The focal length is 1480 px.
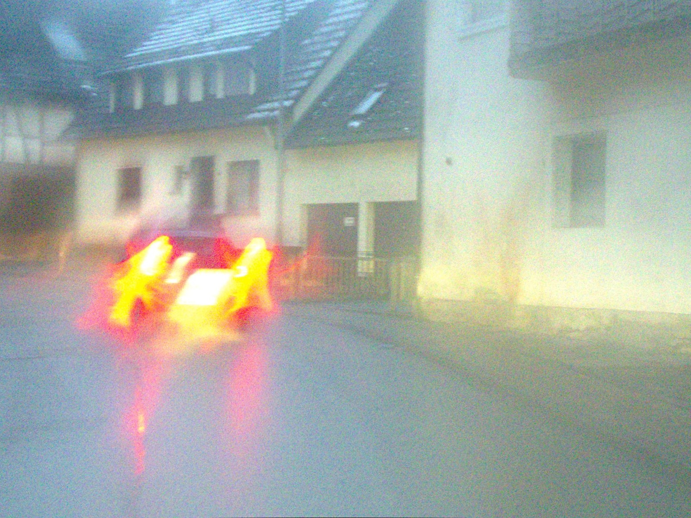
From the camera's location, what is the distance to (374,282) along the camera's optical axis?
1157 inches

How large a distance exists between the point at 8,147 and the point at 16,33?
4.23 meters

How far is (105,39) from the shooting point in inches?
1901

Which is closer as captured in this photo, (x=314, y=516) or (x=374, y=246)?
(x=314, y=516)

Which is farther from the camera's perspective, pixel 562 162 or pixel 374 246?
pixel 374 246

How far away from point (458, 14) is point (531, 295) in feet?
15.7

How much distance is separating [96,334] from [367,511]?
39.5 ft

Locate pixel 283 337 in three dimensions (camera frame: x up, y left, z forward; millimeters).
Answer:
(-1056, 834, 19935)

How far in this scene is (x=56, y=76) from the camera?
45172 millimetres

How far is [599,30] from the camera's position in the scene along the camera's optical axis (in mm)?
17455

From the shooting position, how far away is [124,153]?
138 feet

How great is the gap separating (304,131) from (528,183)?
15.1 metres

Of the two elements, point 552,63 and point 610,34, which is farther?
point 552,63

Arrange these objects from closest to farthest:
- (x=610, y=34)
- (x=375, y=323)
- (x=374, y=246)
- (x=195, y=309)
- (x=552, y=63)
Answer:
(x=610, y=34) < (x=552, y=63) < (x=195, y=309) < (x=375, y=323) < (x=374, y=246)

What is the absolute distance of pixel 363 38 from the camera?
36361 mm

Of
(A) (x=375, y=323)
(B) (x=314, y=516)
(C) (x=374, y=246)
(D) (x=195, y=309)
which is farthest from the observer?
(C) (x=374, y=246)

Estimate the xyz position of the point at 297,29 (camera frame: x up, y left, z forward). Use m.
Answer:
(5.71, 1.19, 37.03)

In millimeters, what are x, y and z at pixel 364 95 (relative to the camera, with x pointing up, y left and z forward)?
(3819, -446, 34686)

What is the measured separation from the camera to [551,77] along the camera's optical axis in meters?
19.0

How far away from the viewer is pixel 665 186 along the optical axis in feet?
57.7

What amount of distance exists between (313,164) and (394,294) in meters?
6.25

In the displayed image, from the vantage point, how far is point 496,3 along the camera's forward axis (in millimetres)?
21837

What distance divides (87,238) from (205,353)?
80.6 feet
